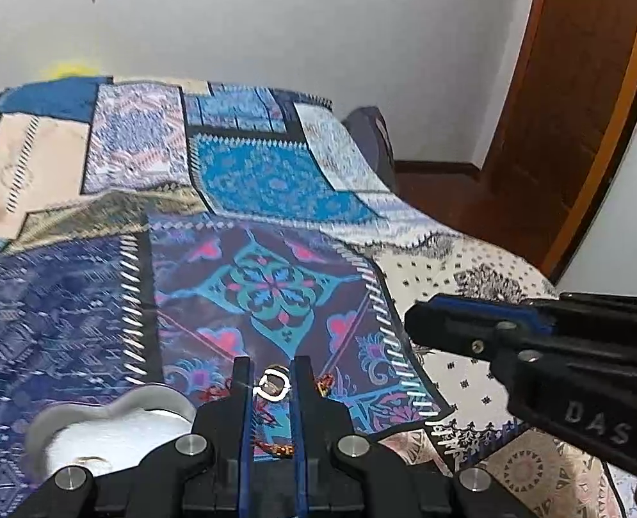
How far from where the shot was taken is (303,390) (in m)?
0.100

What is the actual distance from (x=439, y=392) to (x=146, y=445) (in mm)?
216

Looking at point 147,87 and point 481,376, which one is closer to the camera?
point 481,376

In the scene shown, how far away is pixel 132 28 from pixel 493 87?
6.073ft

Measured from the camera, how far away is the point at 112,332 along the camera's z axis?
24.7 centimetres

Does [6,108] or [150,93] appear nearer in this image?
[6,108]

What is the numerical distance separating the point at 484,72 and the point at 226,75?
54.51 inches

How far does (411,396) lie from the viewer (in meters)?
0.286

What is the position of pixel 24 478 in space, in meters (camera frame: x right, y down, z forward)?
(-0.161, 0.124, 0.148)

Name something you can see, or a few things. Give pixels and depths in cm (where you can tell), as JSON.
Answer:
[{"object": "grey heart-shaped jewellery box", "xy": [145, 404], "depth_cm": 19.5}, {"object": "wooden door", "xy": [587, 49]}, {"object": "patchwork bedspread", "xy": [261, 280], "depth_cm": 31.2}, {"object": "small silver ring", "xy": [273, 385]}]

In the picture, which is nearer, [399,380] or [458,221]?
[399,380]

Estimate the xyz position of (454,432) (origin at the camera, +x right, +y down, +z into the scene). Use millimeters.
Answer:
(101, 123, 253)

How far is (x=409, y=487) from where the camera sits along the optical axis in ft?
0.210

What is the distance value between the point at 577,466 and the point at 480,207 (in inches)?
77.29

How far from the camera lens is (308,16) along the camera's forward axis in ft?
4.326

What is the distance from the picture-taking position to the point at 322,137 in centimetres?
75.4

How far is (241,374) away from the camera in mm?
107

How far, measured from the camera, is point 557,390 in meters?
0.078
